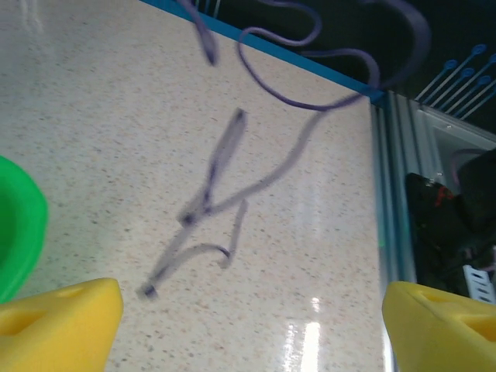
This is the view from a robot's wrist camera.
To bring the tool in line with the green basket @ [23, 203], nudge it left.
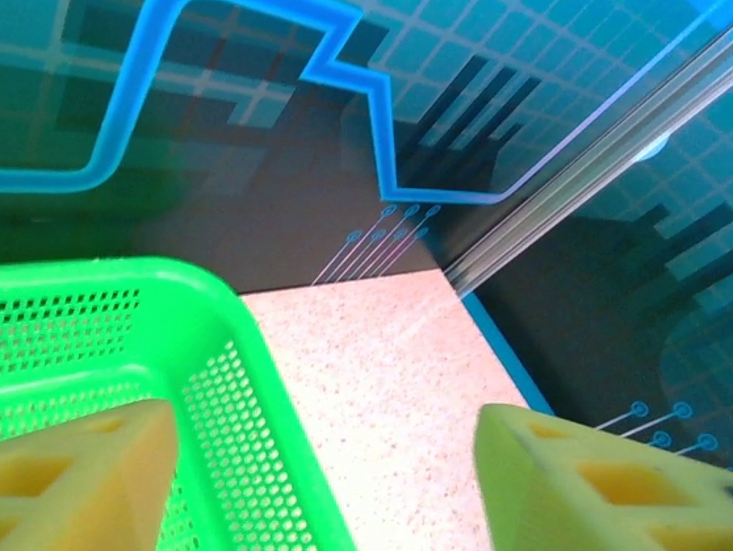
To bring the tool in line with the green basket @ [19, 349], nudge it left.
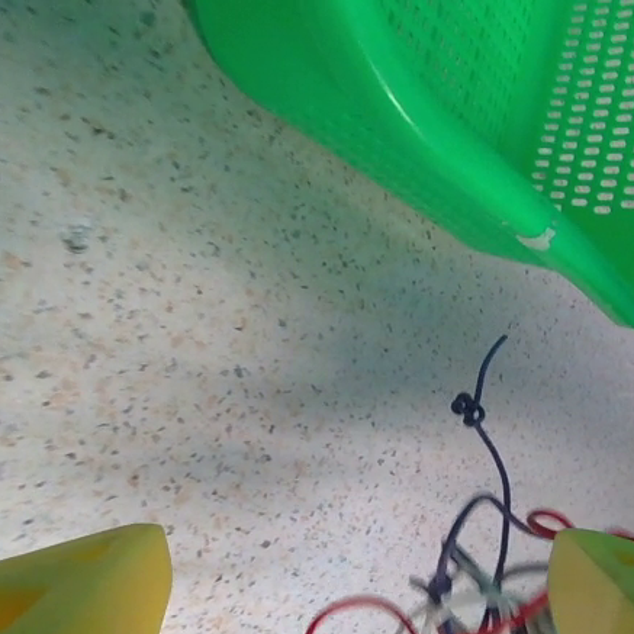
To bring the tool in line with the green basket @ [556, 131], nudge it right.
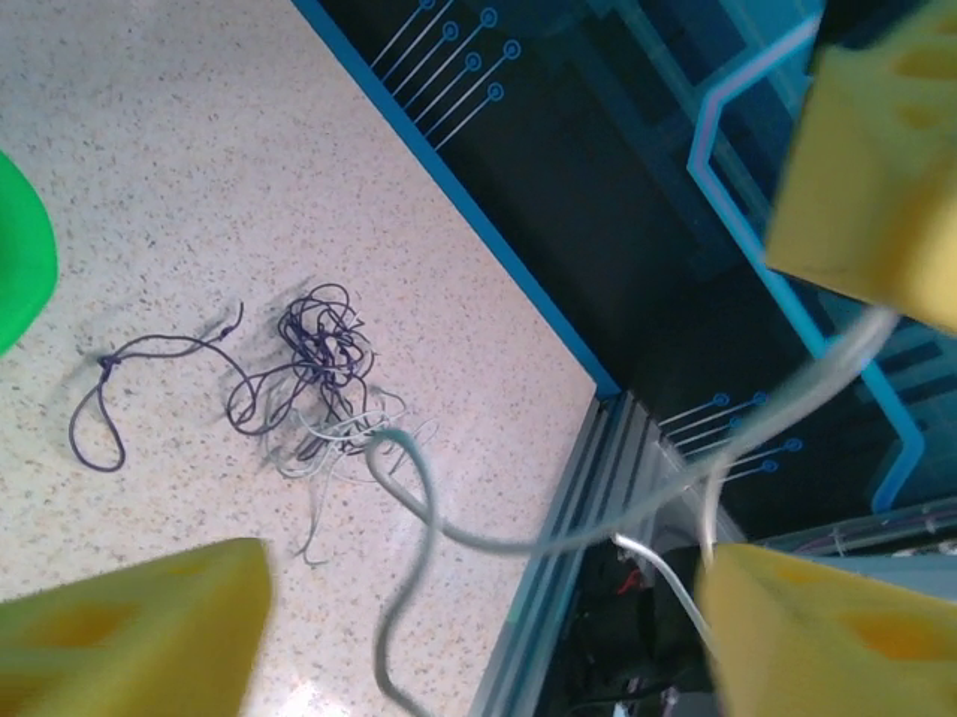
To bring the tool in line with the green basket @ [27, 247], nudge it left.
